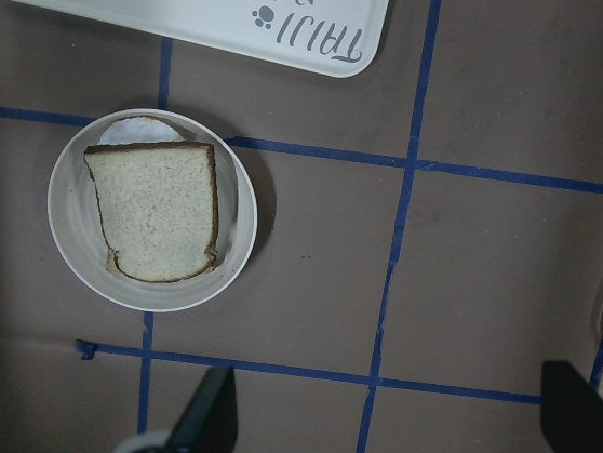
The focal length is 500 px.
What is the current distance between the fingertips and the plate at (72, 210) (inches)? -> 17.4 in
Looking at this frame, how far are the fingertips from the bread at (157, 199) (inches)? -> 14.7 in
